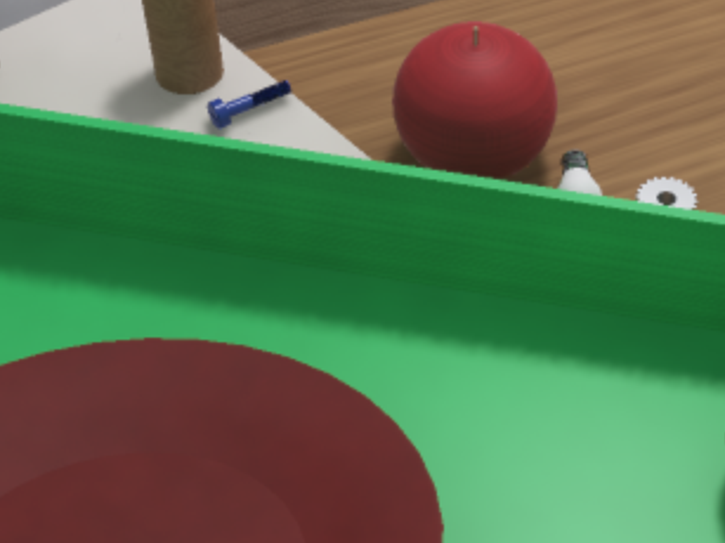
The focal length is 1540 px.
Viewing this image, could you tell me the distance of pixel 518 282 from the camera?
72.5 cm

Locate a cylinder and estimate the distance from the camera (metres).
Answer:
(180, 15), 0.806 metres

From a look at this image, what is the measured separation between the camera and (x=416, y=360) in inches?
28.09

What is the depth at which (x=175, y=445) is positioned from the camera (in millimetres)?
672

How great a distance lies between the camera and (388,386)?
705mm

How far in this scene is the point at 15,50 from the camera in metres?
0.878

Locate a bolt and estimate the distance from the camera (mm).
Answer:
[246,102], 826 mm

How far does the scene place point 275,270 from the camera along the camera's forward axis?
75.5cm
